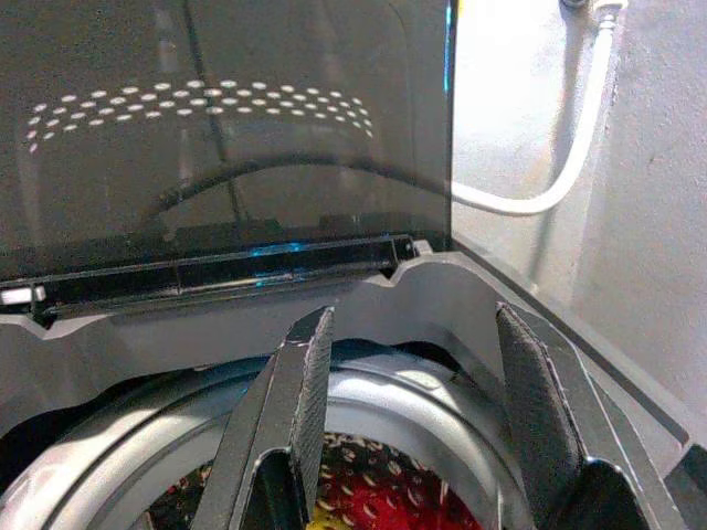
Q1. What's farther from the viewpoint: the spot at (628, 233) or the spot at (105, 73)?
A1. The spot at (628, 233).

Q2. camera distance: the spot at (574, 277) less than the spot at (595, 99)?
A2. No.

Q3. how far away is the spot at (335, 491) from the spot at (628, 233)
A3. 539 mm.

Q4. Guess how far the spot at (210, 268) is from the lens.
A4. 376 mm.

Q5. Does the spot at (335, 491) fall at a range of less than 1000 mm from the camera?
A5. Yes.

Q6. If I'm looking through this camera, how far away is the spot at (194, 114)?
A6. 346 mm.

